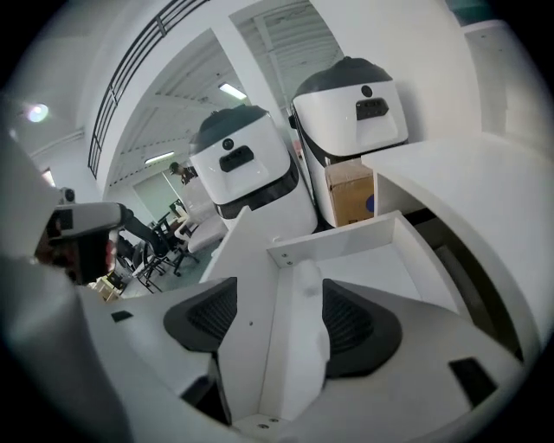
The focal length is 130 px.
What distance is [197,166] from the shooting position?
0.593 meters

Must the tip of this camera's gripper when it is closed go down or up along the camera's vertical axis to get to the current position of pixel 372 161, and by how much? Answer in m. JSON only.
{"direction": "up", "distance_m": 0.145}

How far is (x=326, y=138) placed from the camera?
0.502 meters

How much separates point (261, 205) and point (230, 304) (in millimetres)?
619

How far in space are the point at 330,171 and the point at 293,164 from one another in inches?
13.32

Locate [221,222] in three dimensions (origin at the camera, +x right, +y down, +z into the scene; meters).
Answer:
(-0.506, 0.038, 1.117)

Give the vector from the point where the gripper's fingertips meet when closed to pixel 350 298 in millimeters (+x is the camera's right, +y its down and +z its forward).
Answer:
(44, -12, -51)

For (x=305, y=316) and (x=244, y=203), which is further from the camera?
(x=244, y=203)

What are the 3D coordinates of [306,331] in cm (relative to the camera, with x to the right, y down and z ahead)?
(5.4, 20.9, 19.4)

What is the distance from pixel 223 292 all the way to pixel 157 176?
21.515ft

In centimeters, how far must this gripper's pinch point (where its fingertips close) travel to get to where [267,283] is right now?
17.9

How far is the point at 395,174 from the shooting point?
12.4cm

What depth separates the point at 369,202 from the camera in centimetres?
33.2

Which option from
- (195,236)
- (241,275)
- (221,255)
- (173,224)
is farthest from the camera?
(173,224)

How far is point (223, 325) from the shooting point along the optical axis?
6.8 cm

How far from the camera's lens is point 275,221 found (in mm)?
734

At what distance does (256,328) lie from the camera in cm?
18.5

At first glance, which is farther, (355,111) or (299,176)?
(299,176)

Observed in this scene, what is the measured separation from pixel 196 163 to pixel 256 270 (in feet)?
2.078

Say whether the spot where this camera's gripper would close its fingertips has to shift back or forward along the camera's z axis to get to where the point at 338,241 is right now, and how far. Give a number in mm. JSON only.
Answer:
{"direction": "forward", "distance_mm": 152}

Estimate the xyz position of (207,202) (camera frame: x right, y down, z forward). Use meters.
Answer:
(-0.759, -0.178, 1.307)

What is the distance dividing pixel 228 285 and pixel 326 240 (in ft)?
0.752

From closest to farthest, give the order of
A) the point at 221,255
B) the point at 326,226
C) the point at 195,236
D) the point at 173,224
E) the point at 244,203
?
the point at 221,255, the point at 244,203, the point at 326,226, the point at 195,236, the point at 173,224

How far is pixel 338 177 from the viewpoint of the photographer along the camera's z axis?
34.4 centimetres

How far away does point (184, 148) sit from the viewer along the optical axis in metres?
3.863

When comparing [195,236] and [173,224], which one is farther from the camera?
[173,224]

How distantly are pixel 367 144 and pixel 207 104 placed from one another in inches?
152.33
